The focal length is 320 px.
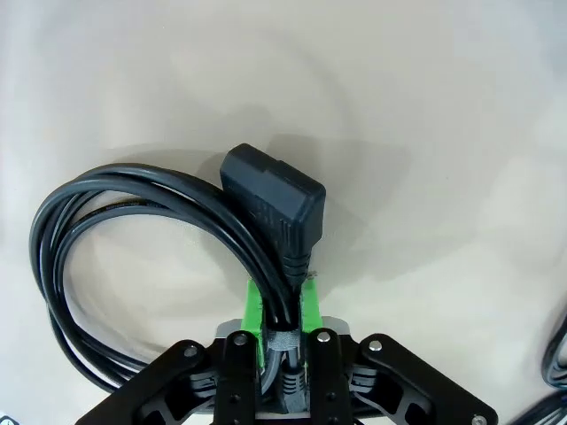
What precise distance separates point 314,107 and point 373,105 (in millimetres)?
24

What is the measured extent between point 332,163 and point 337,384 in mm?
85

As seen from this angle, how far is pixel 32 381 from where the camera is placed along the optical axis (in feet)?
0.682

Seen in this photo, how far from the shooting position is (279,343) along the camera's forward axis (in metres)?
0.135

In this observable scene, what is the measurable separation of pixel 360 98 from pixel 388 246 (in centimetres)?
6.8

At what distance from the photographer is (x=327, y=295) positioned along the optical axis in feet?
0.508

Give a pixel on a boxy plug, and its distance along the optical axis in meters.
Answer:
(275, 190), 0.106 meters

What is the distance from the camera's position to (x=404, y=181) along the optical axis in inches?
5.19

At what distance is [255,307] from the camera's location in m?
0.124

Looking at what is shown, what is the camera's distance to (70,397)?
0.209 meters

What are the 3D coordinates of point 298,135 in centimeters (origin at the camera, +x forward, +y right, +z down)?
(12.6, 0.6, -3.3)

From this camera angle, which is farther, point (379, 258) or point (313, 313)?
point (379, 258)

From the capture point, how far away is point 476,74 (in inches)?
4.41

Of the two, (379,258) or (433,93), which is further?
(379,258)

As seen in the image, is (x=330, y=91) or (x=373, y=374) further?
(x=330, y=91)

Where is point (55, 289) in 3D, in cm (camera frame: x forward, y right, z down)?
(14.8, -13.0, 4.1)

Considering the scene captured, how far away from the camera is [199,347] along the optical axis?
9.8 cm

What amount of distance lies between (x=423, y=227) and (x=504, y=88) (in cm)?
7.8
